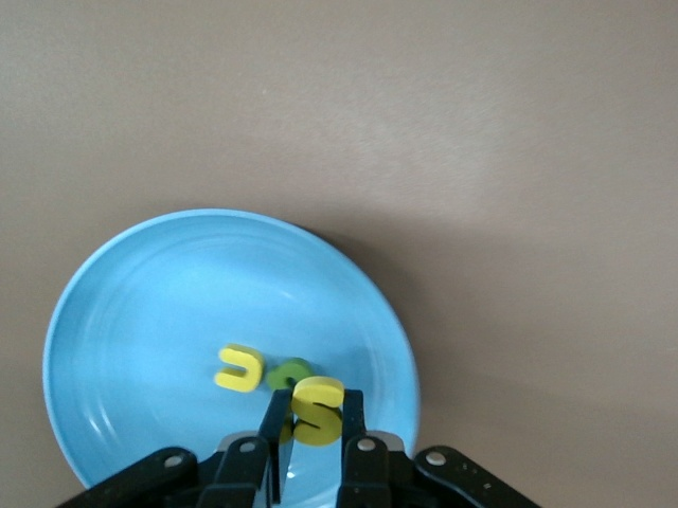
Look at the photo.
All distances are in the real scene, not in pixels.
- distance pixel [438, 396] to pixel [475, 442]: 35 mm
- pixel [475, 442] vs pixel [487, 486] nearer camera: pixel [487, 486]
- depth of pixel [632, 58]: 193 mm
